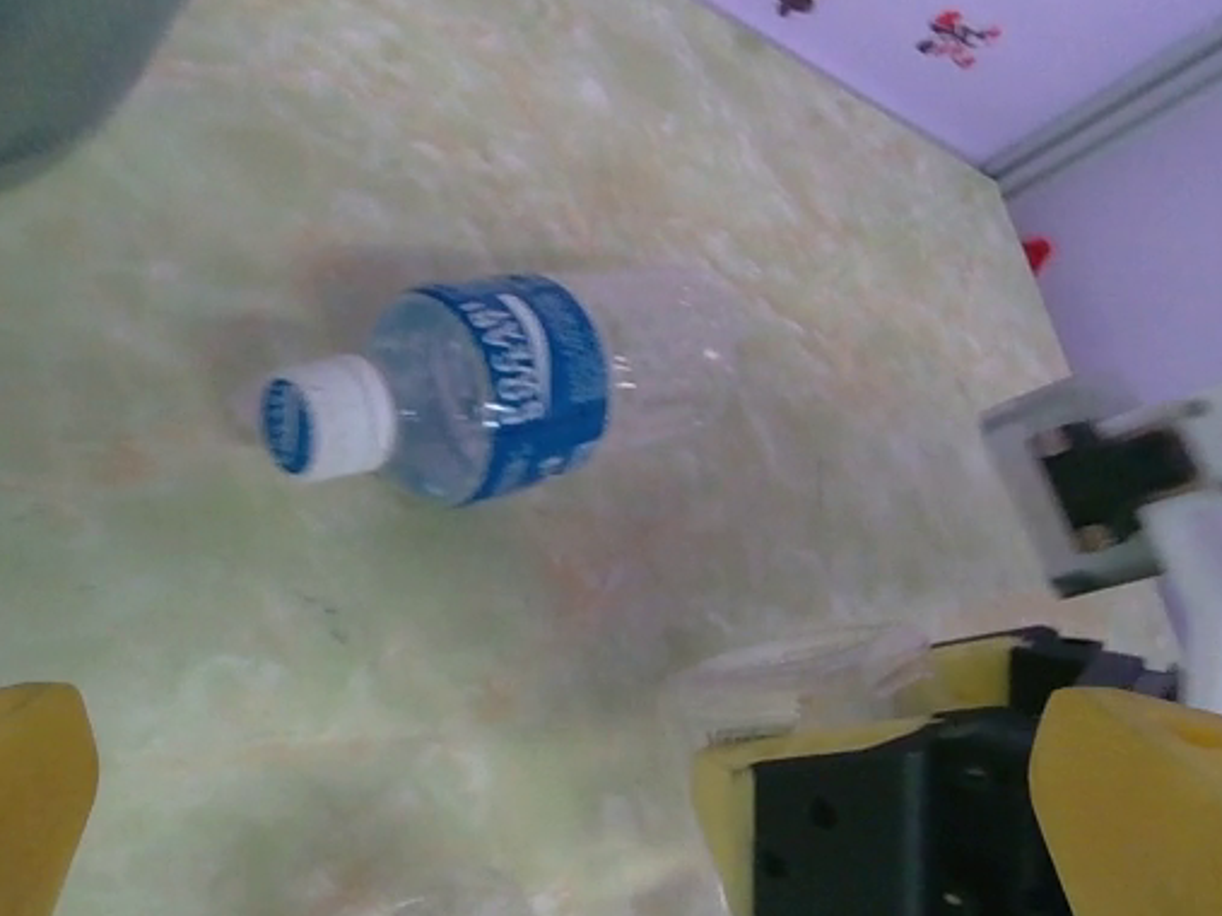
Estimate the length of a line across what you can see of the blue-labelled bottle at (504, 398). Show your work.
True size: about 6.0 cm
Opposite edges: (488, 277), (516, 490)
Size in pixels = sqrt((516 - 488)^2 + (490 - 277)^2) = 215 px
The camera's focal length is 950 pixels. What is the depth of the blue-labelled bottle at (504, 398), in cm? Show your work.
Distance = focal length * true size / size in pixels = 950 * 6.0 / 215 = 26.5 cm
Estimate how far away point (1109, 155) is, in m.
0.769
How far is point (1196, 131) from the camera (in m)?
0.722
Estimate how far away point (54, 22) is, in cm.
19.5
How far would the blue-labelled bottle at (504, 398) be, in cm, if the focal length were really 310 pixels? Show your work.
Distance = focal length * true size / size in pixels = 310 * 6.0 / 215 = 8.7 cm
